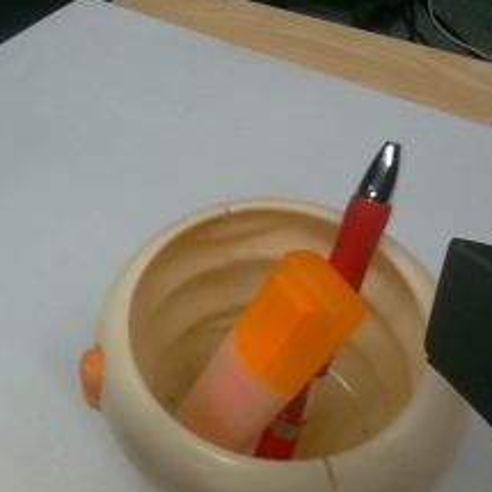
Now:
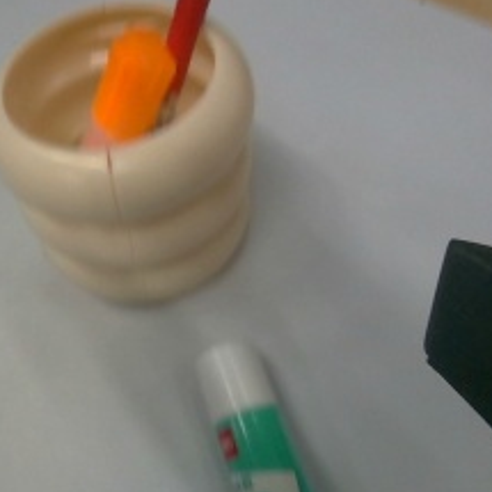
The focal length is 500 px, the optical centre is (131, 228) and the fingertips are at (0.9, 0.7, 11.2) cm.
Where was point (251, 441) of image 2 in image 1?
out of view
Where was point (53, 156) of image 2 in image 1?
[221, 457]
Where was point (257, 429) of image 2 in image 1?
out of view
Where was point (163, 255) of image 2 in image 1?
out of view
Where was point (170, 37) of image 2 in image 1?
[336, 256]
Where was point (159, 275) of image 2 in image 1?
out of view
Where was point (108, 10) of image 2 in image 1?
[233, 209]
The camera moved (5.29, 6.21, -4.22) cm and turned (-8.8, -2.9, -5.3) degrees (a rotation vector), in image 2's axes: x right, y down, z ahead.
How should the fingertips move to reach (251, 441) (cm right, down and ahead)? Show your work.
In image 1: out of view, so can't triangulate
Estimated depth ≈ 17.1 cm
Right of the camera = (x - centre x) * depth / focal length = (251 - 131) * 17.1 / 500 = 4.1 cm
Down from the camera = (y - centre y) * depth / focal length = (441 - 228) * 17.1 / 500 = 7.3 cm
From the fingertips = (right, down, depth) - fingertips = (4.1, 7.3, 17.1) - (0.9, 0.7, 11.2) = (3.2, 6.6, 5.9) cm
Between the fingers? no
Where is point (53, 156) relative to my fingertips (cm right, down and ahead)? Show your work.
In image 1: (221, 457)
Lens distortion: small
With the camera's turn undone = (221, 457) rotated by (8.8, 2.9, 5.3) degrees = (224, 379)
Disparity in y = 379 - 156 = 223 px
Pixels from centre = 379 - 228 = 151 px
Depth = (focal length * move down - pixels from centre * move ahead) / disparity = (500 * 6.21 - 151 * (-4.22)) / 223 = (3105 - (-637.22)) / 223 = 3742.22 / 223 = 16.8 cm
Right of the camera = (x - centre x) * depth / focal length = (53 - 131) * 16.8 / 500 = -2.6 cm
Down from the camera = (y - centre y) * depth / focal length = (156 - 228) * 16.8 / 500 = -2.4 cm
From the fingertips = (right, down, depth) - fingertips = (-2.6, -2.4, 16.8) - (0.9, 0.7, 11.2) = (-3.5, -3.1, 5.6) cm
Between the fingers? no
